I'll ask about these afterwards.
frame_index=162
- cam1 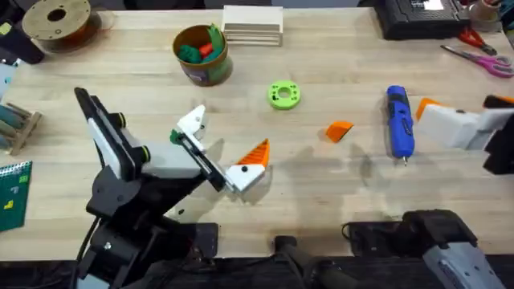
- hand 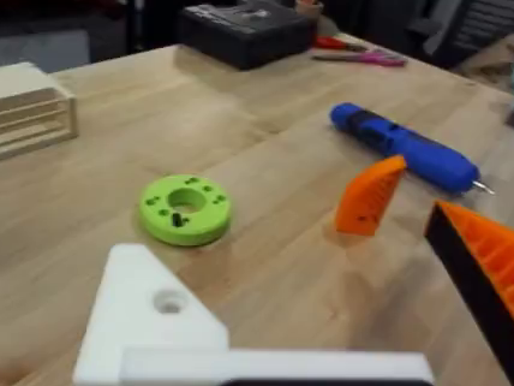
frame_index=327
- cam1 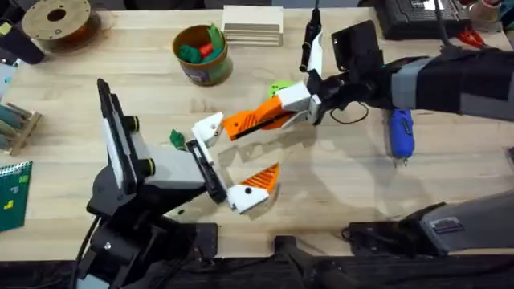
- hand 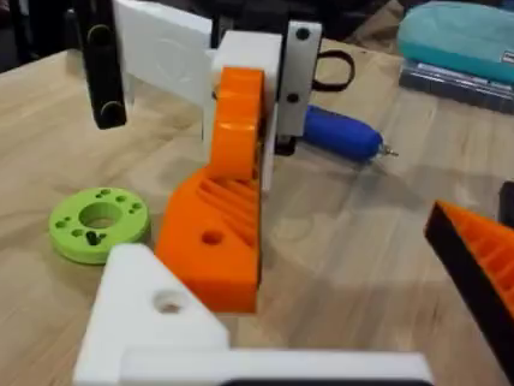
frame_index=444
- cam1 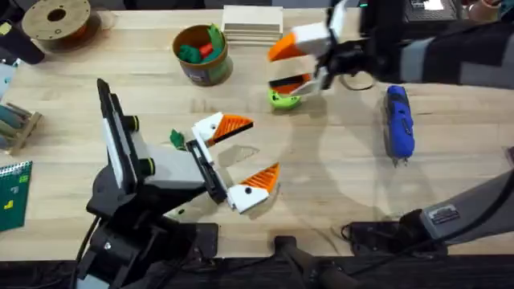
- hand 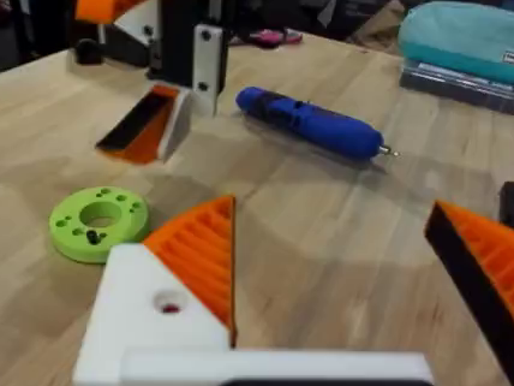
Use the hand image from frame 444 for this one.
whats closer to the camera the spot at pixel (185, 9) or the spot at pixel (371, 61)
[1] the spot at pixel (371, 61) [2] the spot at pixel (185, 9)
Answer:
2
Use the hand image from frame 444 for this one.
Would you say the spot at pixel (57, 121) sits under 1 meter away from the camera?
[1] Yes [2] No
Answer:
1
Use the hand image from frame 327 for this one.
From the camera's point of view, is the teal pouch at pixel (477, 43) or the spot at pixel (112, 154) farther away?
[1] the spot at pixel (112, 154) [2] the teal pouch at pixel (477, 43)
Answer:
2
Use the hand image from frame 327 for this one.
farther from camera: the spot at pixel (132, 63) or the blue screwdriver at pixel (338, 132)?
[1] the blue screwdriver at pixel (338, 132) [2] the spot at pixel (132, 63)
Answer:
1
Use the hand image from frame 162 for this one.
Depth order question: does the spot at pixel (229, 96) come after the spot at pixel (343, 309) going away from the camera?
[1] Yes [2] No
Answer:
1
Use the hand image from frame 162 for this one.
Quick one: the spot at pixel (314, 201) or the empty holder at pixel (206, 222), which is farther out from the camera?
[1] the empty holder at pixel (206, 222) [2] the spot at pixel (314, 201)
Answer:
2
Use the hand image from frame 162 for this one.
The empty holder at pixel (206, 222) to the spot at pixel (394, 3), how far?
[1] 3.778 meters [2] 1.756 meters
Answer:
2
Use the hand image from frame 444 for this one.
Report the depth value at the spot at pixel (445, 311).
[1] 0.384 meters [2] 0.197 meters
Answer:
1
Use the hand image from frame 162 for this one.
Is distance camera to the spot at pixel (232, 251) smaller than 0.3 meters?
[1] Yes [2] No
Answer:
2
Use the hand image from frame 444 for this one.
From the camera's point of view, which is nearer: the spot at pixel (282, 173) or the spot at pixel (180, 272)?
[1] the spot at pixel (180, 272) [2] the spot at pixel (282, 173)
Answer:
1
